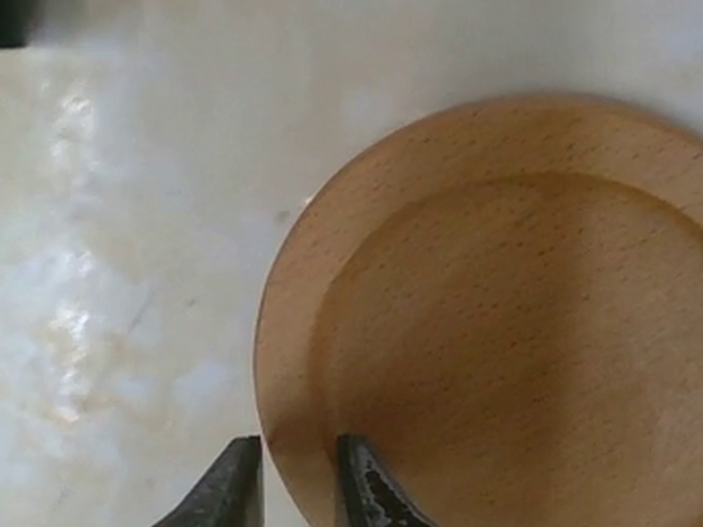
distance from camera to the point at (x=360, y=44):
14.1 cm
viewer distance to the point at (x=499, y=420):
14.3 cm
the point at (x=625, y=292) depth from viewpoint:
13.5 cm
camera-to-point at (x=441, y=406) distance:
14.4 cm
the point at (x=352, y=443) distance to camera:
13.5 cm
